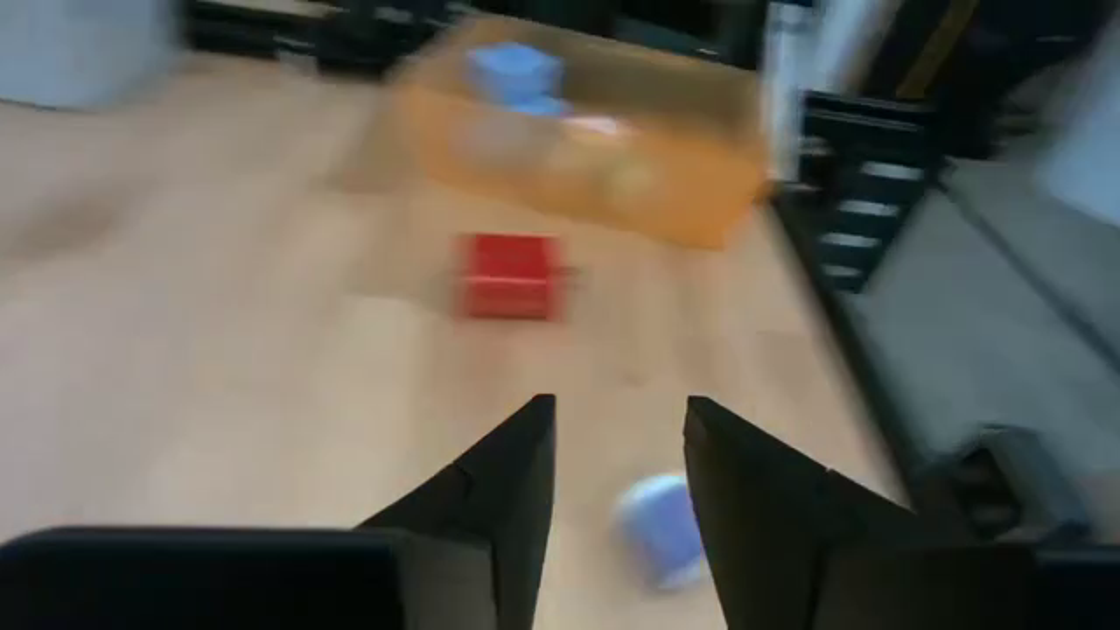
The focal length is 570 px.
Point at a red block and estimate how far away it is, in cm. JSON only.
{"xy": [511, 265], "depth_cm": 31.0}
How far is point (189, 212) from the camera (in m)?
0.346
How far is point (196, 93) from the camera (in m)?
0.456
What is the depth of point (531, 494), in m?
0.076
